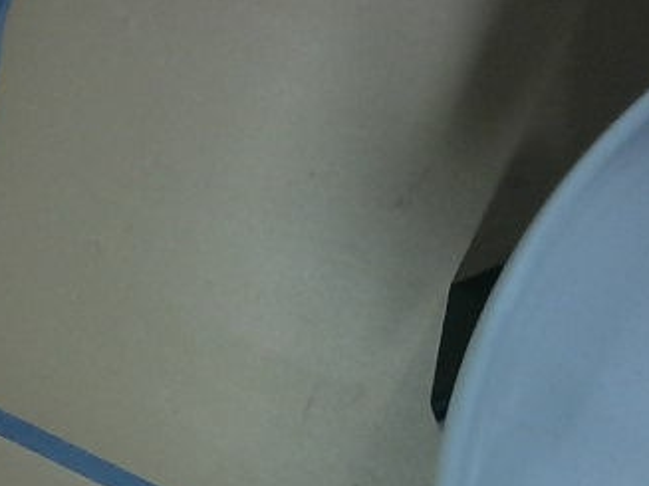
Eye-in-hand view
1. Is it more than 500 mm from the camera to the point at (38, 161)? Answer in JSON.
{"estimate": false}
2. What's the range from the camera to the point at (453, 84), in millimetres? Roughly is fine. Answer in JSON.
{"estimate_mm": 247}
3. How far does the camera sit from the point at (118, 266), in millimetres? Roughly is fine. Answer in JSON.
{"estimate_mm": 279}
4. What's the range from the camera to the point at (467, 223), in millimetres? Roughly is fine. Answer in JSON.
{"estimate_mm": 257}
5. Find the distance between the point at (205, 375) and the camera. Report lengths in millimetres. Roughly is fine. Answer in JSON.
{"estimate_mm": 284}
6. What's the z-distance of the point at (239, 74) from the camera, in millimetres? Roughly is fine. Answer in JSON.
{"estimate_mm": 256}
